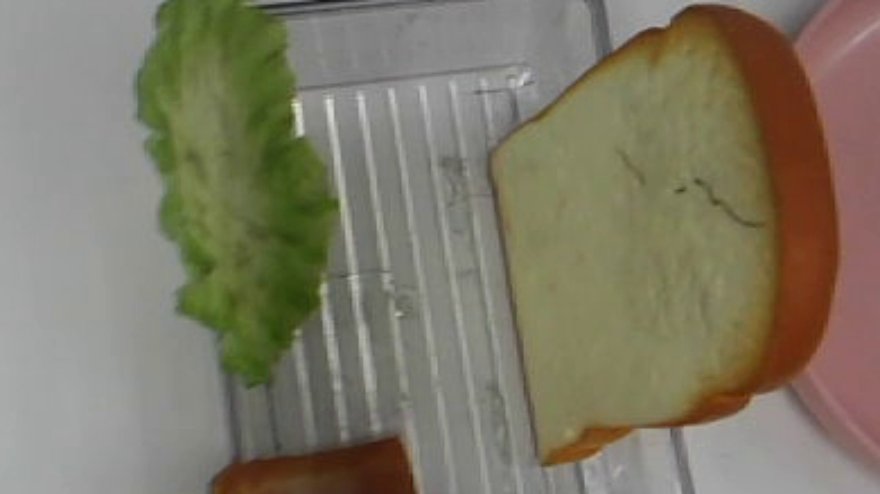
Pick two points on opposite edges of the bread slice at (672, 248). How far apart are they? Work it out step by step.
True span ≈ 10.2 cm
Opposite edges: (638, 37), (701, 419)
Span in pixels = √((701 − 638)² + (419 − 37)²) = 387 px
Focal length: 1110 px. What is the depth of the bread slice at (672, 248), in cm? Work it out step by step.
Distance = focal length × true span / span in pixels = 1110 × 10.2 / 387 = 29.3 cm
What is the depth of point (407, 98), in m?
0.391
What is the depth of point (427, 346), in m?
0.377
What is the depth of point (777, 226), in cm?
25.1
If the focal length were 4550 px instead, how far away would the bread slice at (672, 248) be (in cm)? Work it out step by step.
Distance = focal length × true span / span in pixels = 4550 × 10.2 / 387 = 119.9 cm
